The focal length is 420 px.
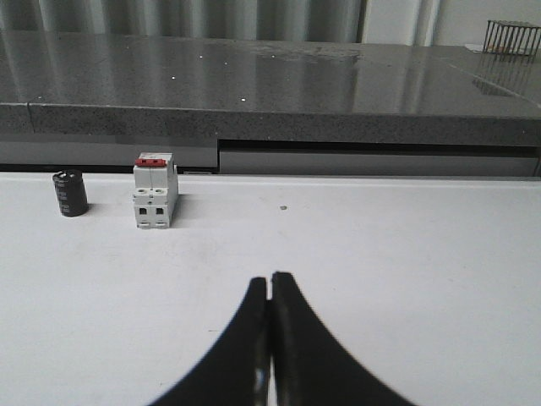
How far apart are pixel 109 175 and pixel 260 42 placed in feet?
1.91

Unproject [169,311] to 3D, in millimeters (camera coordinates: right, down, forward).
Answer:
(-82, 99, 350)

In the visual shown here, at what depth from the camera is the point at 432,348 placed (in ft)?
1.07

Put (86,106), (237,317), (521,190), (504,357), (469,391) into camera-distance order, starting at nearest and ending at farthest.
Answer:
(237,317) < (469,391) < (504,357) < (86,106) < (521,190)

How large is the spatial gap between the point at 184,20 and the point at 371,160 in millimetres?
668

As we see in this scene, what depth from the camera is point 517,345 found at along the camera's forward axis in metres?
0.33

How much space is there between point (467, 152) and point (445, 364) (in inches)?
14.30

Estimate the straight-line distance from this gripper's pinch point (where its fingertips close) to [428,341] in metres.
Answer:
0.26

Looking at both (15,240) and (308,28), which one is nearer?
(15,240)

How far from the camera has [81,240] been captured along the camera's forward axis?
0.43m

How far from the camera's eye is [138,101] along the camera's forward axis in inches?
21.50

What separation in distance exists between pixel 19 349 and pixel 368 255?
317 millimetres

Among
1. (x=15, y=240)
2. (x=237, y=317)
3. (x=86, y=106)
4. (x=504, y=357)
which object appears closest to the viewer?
(x=237, y=317)

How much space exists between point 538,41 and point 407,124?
2.368ft

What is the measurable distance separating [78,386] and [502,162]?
58.0cm

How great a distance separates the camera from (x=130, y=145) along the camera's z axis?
0.56m

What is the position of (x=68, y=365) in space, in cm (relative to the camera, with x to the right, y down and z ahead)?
(-14.2, 12.3, 29.9)

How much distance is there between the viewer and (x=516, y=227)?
19.26 inches

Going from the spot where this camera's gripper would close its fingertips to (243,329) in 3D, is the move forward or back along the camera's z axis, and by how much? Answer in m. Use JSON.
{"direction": "back", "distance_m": 0.032}

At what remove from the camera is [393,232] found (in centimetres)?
46.9

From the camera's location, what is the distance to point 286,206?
1.671ft

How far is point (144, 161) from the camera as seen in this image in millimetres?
443

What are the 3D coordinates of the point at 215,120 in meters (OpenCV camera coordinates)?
(-0.067, -0.093, 0.532)

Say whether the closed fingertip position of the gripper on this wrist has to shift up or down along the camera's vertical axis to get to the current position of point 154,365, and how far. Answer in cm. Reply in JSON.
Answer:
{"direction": "down", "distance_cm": 9.2}

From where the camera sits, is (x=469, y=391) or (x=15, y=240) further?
(x=15, y=240)

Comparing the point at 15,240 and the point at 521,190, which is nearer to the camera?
the point at 15,240

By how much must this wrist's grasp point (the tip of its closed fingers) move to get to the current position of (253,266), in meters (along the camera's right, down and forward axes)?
(-0.017, 0.040, 0.290)
